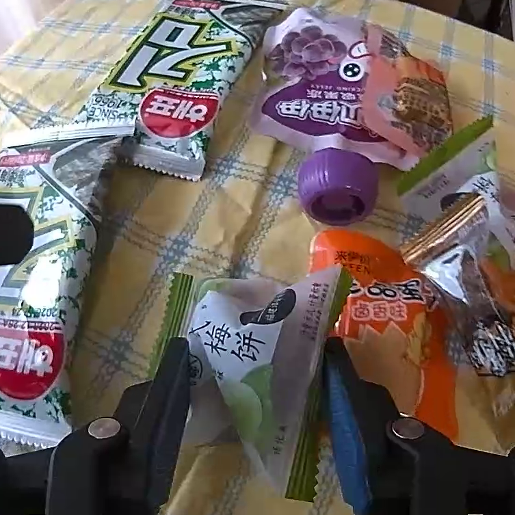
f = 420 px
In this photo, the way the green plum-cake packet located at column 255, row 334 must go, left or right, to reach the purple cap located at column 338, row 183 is right.
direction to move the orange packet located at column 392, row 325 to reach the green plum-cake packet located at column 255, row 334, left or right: left
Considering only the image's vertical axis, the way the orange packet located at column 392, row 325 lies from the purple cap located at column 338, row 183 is down.
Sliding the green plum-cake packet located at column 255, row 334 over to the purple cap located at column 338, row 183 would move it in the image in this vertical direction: up.
